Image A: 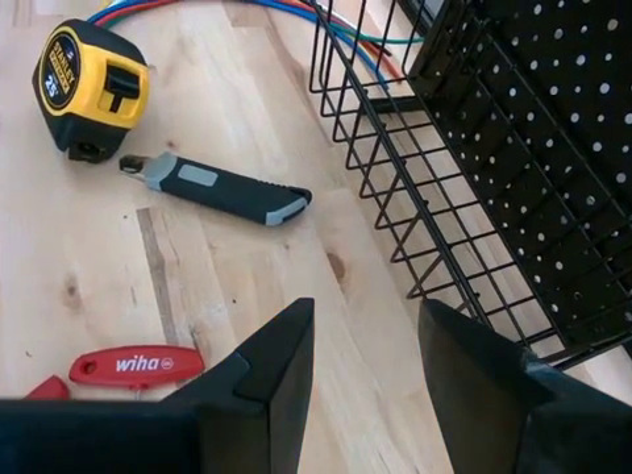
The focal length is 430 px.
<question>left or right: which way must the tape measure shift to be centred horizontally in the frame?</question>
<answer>right</answer>
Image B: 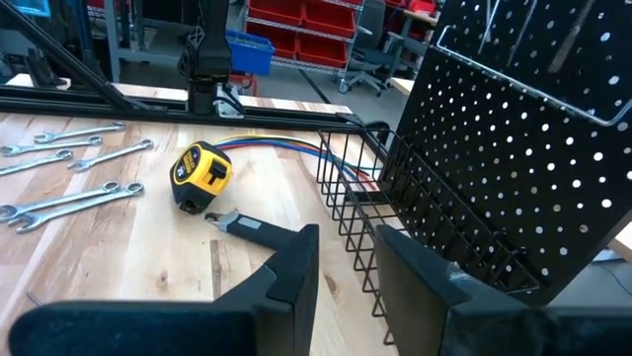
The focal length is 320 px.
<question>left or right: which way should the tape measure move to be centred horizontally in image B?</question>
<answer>right</answer>
